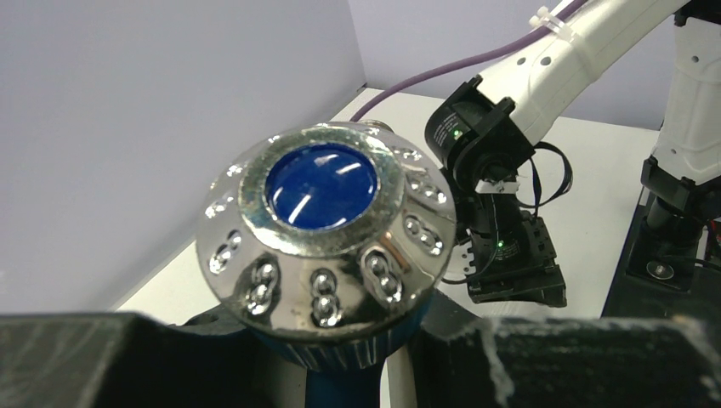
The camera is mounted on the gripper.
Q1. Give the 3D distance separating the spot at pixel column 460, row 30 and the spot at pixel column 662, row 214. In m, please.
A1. 0.566 m

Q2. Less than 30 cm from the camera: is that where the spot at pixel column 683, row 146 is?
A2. nope

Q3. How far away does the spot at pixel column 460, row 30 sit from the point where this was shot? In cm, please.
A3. 83.3 cm

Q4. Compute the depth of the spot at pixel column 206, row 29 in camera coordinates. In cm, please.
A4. 68.5 cm

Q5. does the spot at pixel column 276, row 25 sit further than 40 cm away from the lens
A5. yep

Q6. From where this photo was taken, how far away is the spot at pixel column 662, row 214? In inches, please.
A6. 19.5 in

